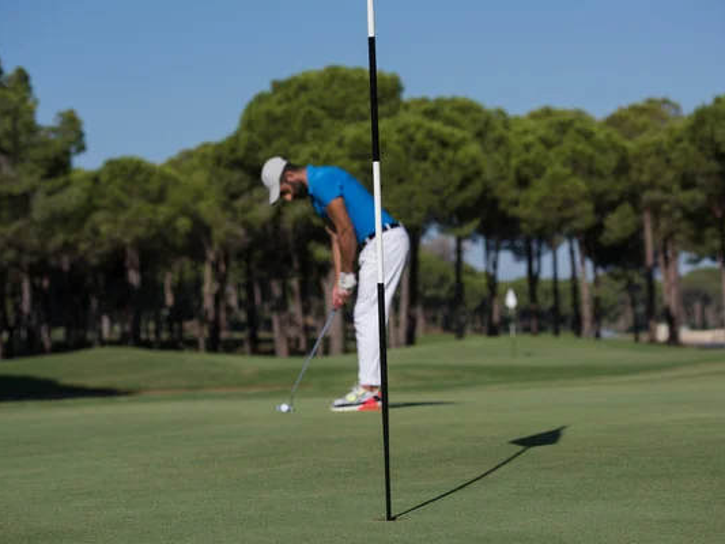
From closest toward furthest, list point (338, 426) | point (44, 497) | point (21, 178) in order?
1. point (44, 497)
2. point (338, 426)
3. point (21, 178)

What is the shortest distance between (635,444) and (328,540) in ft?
10.6

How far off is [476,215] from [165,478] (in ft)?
154

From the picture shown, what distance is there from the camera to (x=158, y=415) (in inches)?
475

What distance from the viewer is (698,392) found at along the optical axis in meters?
13.7

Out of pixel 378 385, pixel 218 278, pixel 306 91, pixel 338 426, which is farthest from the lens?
pixel 218 278

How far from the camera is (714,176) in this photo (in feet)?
158

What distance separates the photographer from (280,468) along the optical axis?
258 inches

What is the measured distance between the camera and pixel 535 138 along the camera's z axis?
57.0m

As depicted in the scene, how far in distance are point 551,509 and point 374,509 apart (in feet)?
2.74

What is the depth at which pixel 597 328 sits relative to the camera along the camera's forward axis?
61.8 meters

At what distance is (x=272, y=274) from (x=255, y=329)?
5230mm

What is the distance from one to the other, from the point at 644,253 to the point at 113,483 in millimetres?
59554

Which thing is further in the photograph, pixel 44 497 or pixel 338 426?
pixel 338 426

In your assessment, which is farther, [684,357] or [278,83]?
[278,83]

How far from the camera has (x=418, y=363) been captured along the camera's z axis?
1272 inches

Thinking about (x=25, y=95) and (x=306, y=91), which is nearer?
(x=25, y=95)

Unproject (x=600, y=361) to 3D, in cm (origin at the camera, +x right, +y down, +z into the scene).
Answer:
(761, 285, 3422)

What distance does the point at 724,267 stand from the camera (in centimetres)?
5045

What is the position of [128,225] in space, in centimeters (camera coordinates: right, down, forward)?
(-1276, -256, 5834)

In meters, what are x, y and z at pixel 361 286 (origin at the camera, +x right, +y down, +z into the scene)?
(-0.01, 0.13, 10.04)

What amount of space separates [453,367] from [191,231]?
3304 cm

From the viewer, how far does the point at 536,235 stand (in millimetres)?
57600
